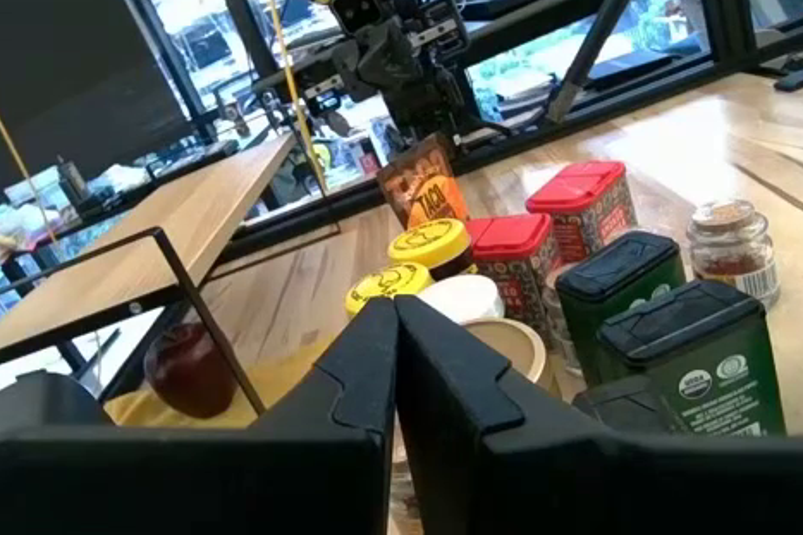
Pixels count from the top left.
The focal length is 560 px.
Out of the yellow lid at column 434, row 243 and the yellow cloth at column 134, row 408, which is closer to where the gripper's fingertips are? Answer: The yellow lid
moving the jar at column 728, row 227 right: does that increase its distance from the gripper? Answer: Yes
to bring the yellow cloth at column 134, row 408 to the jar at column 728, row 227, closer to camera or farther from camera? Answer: Closer
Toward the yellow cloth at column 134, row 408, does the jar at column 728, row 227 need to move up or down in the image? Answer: Down
